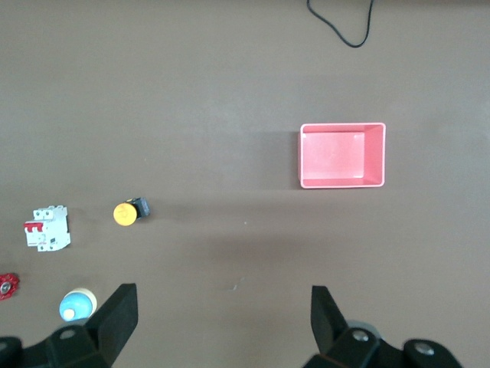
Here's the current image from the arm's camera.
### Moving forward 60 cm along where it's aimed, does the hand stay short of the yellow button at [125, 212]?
no

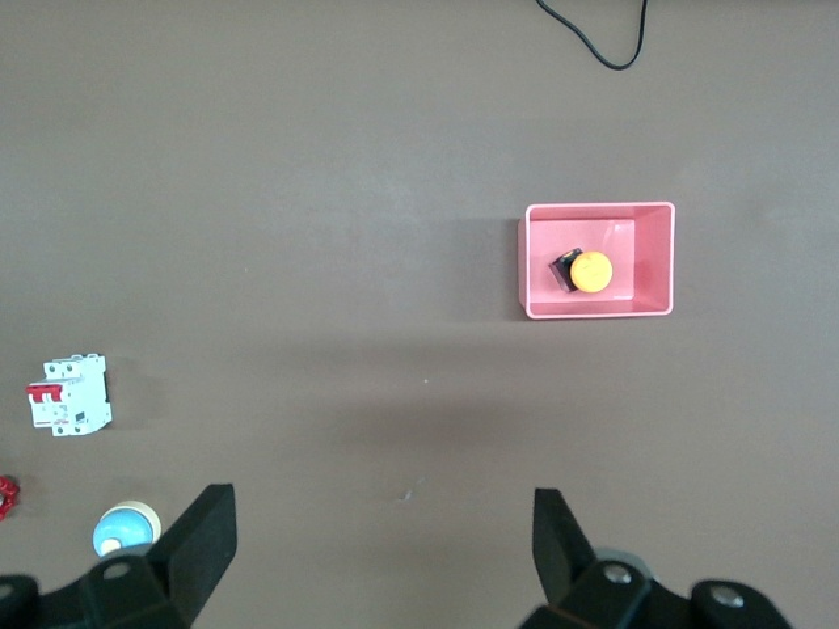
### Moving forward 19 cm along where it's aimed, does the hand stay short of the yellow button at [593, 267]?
yes

